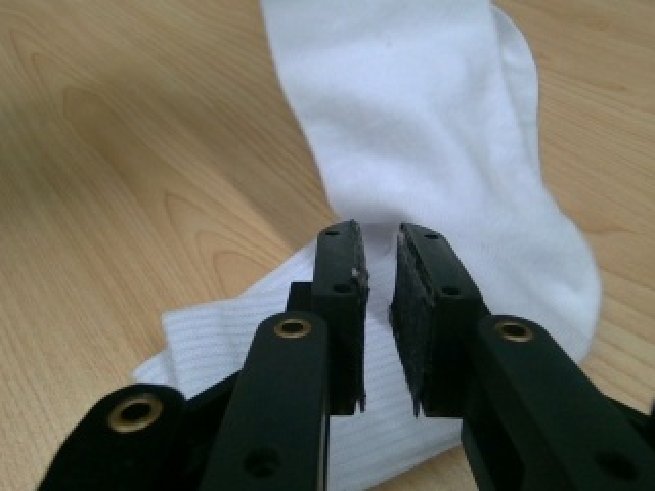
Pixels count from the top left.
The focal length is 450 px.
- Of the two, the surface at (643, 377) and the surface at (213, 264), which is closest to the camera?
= surface at (643, 377)
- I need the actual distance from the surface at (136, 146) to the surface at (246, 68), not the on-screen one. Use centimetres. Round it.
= 9
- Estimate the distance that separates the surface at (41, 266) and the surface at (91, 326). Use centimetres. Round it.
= 4
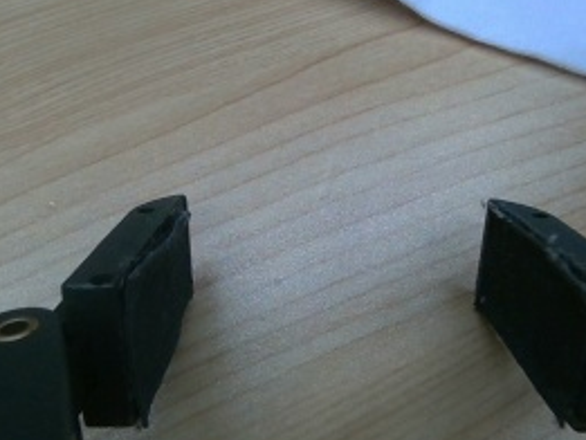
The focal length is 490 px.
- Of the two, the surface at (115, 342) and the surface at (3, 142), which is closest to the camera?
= surface at (115, 342)
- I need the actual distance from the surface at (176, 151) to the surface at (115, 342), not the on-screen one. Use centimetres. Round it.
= 7
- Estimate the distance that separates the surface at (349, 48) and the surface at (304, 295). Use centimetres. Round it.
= 8
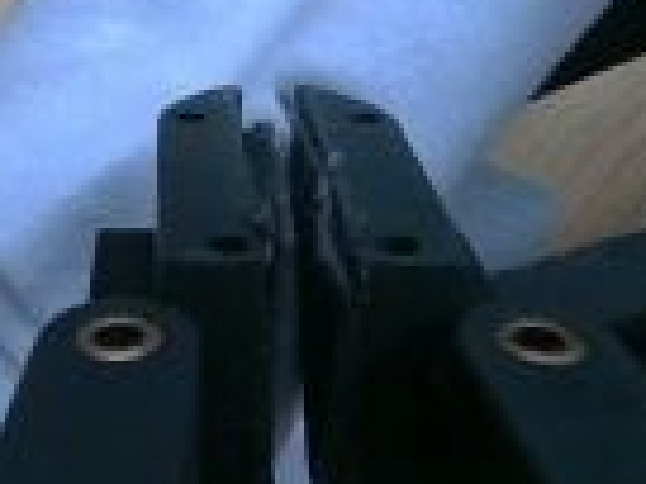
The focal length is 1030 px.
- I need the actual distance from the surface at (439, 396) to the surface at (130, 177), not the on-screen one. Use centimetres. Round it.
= 4
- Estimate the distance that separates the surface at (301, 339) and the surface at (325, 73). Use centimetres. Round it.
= 3
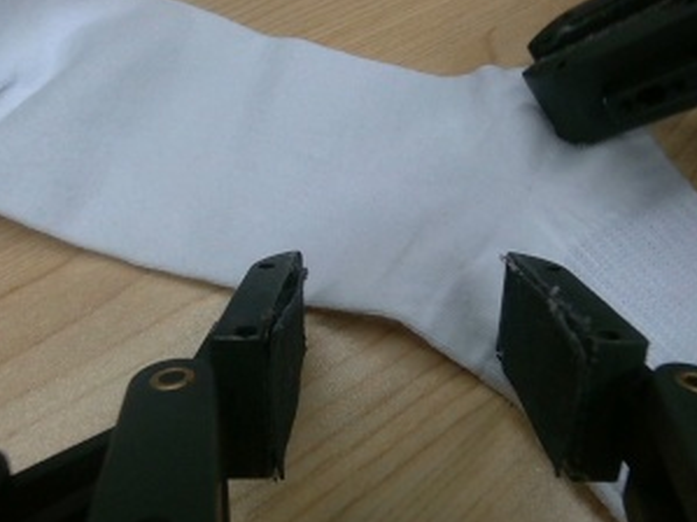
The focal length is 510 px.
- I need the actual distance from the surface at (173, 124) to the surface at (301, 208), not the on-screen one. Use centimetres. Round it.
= 4
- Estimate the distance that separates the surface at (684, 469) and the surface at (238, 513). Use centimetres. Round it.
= 7
